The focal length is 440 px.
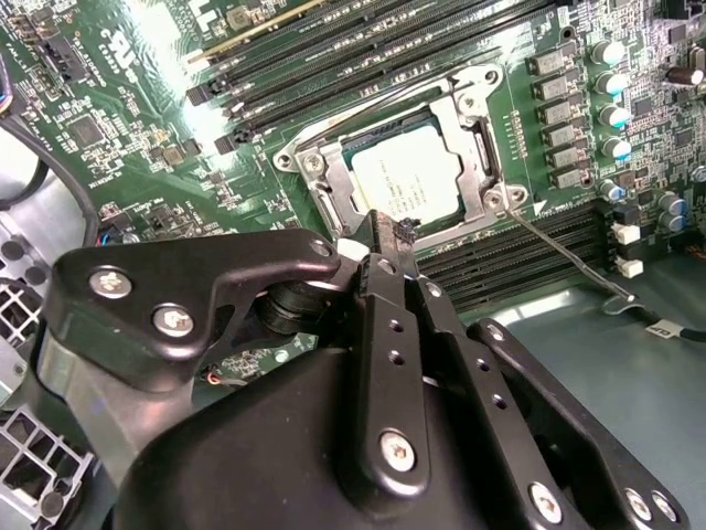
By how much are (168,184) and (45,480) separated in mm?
153

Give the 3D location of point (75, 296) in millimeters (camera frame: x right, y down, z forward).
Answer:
(-43, 5, 67)

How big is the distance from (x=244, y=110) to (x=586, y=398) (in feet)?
0.617

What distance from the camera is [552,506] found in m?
0.065

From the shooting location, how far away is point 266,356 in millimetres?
252

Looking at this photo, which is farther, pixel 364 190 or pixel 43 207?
pixel 43 207

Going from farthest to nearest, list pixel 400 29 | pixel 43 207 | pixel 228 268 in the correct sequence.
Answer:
pixel 43 207 > pixel 400 29 > pixel 228 268

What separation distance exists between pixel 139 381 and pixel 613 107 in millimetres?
199

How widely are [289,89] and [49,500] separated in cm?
21.9

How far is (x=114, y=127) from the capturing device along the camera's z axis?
0.613 ft

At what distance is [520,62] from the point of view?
0.176 metres

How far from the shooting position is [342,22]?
166 millimetres

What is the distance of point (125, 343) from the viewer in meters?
0.066

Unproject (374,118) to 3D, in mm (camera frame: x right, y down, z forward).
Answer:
(10, -61, 184)

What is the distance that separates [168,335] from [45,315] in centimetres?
2.1

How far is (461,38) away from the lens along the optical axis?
0.558 feet

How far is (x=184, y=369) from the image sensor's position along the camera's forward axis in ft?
0.229

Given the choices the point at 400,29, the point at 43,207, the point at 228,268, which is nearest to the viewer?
the point at 228,268

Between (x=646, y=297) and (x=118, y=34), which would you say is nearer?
(x=118, y=34)

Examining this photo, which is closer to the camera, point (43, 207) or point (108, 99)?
point (108, 99)

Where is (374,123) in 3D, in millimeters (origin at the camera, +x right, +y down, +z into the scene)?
(10, -59, 185)

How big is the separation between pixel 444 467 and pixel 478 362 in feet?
0.095

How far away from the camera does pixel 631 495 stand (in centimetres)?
7.8
